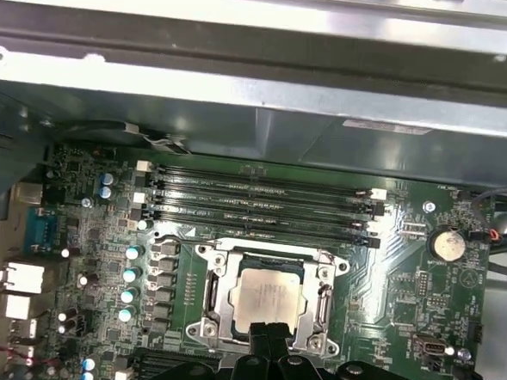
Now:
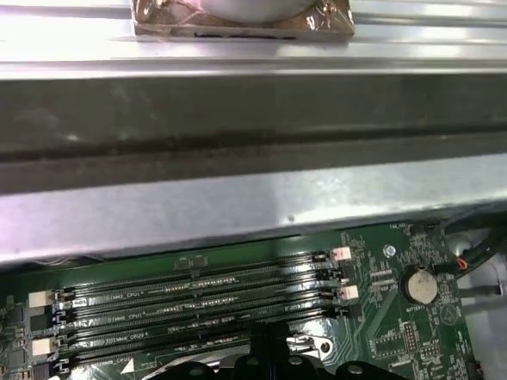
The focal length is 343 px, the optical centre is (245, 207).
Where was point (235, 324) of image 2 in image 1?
[275, 226]
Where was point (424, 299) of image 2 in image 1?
[447, 257]
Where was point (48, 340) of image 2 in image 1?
[144, 195]
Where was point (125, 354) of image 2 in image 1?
[191, 222]
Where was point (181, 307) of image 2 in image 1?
[237, 201]
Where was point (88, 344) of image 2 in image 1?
[168, 208]
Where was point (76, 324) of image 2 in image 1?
[163, 192]
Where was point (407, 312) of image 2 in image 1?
[427, 263]
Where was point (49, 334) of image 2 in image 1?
[145, 191]
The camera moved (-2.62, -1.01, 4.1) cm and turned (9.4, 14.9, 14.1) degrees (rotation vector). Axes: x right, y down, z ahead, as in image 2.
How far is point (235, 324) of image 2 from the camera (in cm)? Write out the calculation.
Same point in image 1: (275, 226)
Lens distortion: small
With the camera's turn undone = (275, 226) rotated by (-9.4, -14.9, -14.1) degrees = (197, 287)
Disparity in x = 197 - 235 = -38 px
Pixels from centre = 197 - 245 = -48 px
Depth = (focal length * move right - pixels from centre * move ahead) / disparity = (343 * (-2.62) - (-48) * 4.1) / (-38) = (-898.66 - (-196.8)) / (-38) = -701.86 / (-38) = 18.5 cm
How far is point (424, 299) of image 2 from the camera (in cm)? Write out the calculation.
Same point in image 1: (447, 257)
Lens distortion: small
With the camera's turn undone = (447, 257) rotated by (-9.4, -14.9, -14.1) degrees = (357, 270)
Disparity in x = 357 - 424 = -67 px
Pixels from centre = 357 - 245 = 112 px
Depth = (focal length * move right - pixels from centre * move ahead) / disparity = (343 * (-2.62) - 112 * 4.1) / (-67) = (-898.66 - 459.2) / (-67) = -1357.86 / (-67) = 20.3 cm
